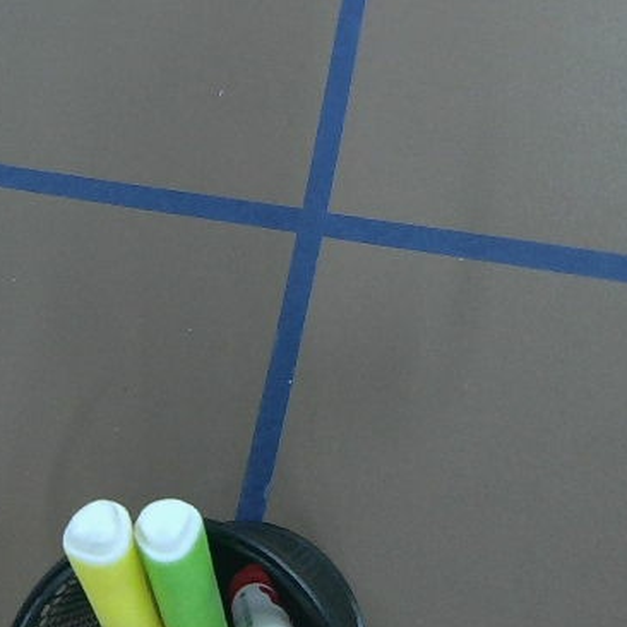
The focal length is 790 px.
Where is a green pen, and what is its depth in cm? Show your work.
Location: (172, 538)
Endpoints: (154, 592), (214, 577)
Size in the image = √((214 - 154)² + (592 - 577)²) = 62 px
Actual size ≈ 1.4 cm
Distance from the camera = focal length × actual size / size in the image = 790 × 1.4 / 62 = 17.8 cm
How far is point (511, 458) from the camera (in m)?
0.274
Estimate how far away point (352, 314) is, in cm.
29.9
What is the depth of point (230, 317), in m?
0.308
